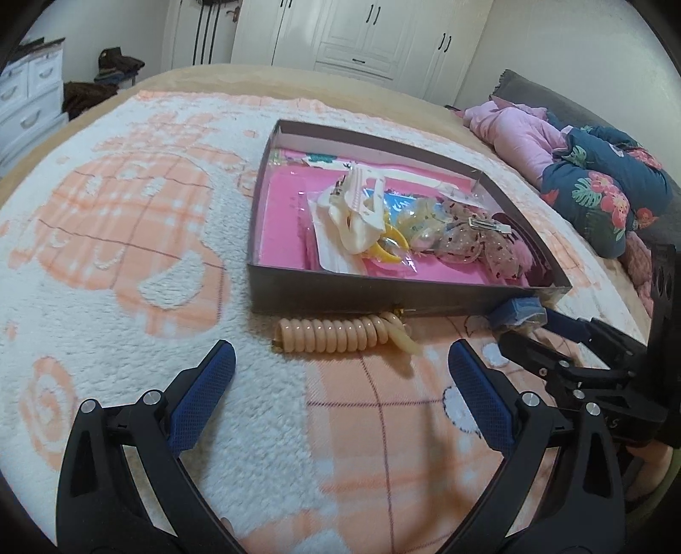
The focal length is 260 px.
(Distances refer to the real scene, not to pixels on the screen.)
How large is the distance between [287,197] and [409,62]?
9.053 ft

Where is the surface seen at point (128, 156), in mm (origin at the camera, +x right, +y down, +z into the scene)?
(-240, -130, 204)

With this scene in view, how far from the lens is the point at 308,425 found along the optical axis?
10.2 cm

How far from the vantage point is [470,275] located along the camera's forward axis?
0.701 ft

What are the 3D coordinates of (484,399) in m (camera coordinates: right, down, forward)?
(0.051, 0.045, 0.074)

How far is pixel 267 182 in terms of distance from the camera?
210mm

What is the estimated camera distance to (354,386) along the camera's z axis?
122mm

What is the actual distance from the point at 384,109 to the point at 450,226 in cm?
62.8

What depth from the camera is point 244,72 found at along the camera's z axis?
2.605ft

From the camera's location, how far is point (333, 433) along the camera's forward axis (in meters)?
0.102

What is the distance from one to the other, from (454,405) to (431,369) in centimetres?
2.7

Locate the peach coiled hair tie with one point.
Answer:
(336, 335)

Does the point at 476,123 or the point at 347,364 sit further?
the point at 476,123

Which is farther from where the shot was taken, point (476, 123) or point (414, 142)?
point (476, 123)

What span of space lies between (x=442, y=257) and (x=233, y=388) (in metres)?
0.185

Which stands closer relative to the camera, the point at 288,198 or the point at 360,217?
the point at 360,217

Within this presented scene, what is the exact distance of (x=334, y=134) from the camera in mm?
282

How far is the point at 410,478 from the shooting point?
0.302 feet
